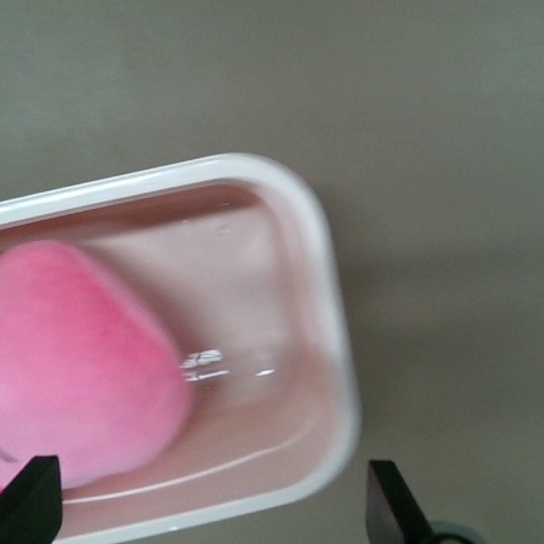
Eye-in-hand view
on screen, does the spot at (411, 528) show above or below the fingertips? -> below
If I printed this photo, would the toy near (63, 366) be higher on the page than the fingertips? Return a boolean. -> true
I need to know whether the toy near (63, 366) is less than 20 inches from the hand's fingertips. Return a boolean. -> true
